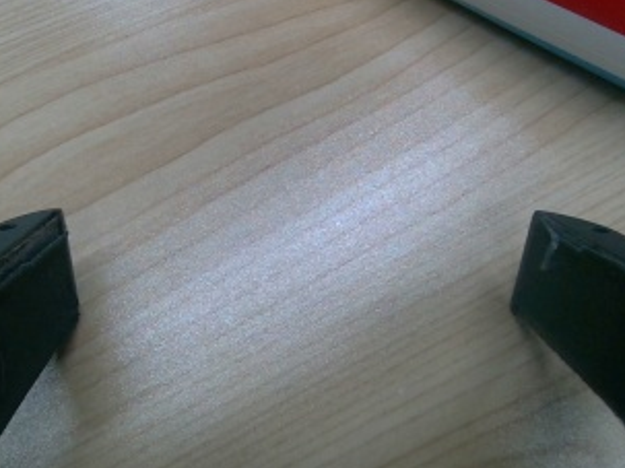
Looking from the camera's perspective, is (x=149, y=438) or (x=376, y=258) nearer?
(x=149, y=438)

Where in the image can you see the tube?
(595, 27)

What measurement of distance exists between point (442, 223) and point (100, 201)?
0.083 metres

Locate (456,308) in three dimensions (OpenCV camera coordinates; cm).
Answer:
(3.2, 1.7, 10.4)

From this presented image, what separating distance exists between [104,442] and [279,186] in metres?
0.068

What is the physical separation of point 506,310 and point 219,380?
0.215 feet

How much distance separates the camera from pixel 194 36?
125mm

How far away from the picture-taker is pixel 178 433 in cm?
8.7

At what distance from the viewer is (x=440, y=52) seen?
0.433 ft

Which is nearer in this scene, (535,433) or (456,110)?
(535,433)

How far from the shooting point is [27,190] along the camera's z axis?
0.335 ft

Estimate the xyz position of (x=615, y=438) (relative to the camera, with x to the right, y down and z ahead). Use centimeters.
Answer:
(6.1, 4.2, 9.7)

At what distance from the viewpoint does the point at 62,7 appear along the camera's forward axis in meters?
0.124

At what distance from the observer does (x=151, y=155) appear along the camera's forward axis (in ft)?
0.359

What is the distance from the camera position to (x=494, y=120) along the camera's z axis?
0.125 metres

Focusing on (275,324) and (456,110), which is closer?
(275,324)

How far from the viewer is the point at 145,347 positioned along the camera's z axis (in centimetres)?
9.3
